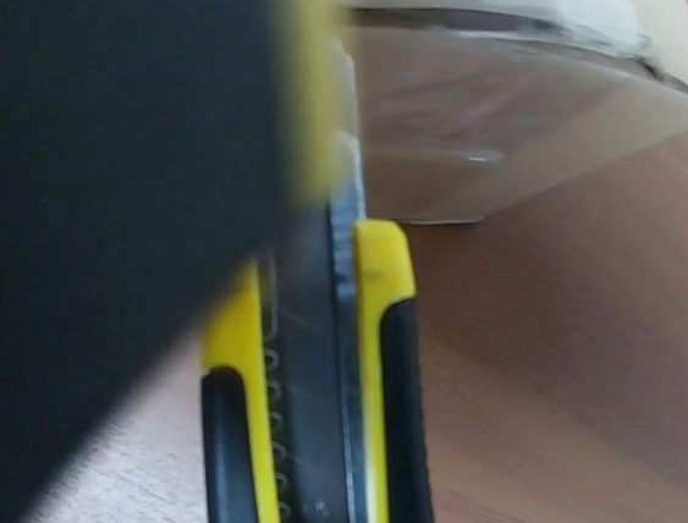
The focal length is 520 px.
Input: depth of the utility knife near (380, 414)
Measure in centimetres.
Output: 6.3cm
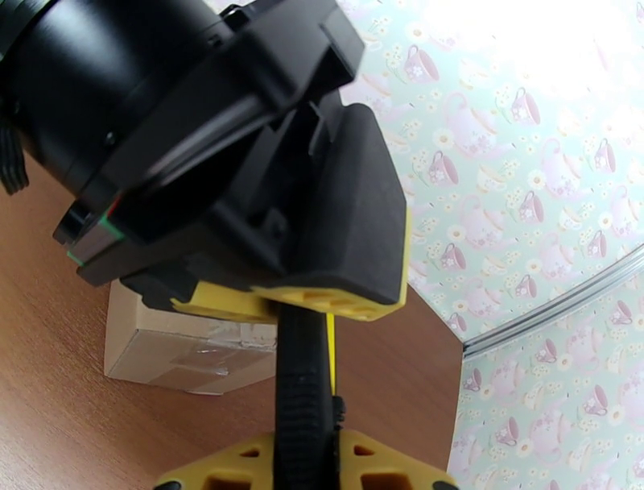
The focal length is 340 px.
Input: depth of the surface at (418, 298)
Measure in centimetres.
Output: 67.3cm
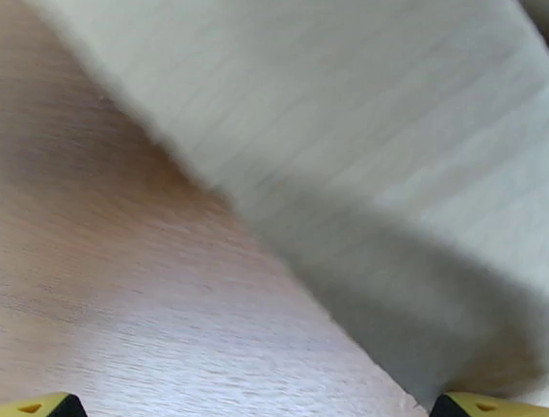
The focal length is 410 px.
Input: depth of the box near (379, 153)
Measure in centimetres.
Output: 6.9cm
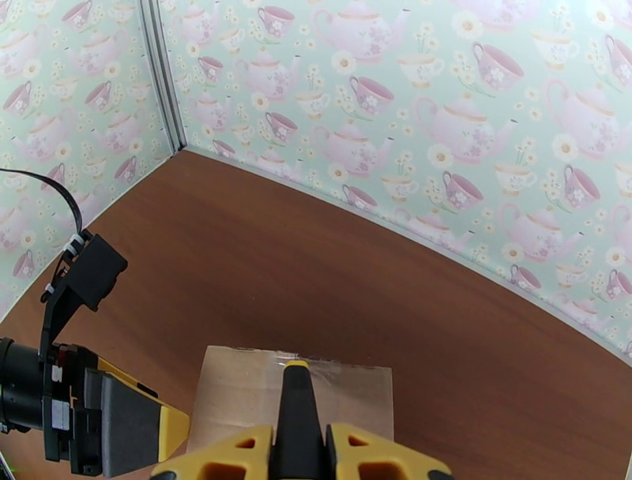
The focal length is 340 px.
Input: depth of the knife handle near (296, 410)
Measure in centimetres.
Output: 9.0cm
